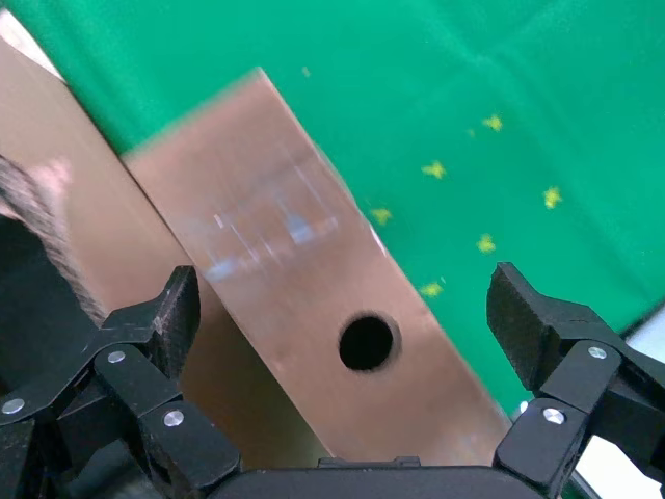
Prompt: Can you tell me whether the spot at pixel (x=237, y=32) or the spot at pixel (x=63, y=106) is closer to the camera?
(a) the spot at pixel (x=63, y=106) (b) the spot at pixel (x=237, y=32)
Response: a

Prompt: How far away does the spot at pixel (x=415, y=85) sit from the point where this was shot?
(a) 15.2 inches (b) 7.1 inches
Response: a

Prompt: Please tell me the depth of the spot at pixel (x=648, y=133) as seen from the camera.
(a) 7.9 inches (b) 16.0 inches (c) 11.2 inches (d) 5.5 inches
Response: b

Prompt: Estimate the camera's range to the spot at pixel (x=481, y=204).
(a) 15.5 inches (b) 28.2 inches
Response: a

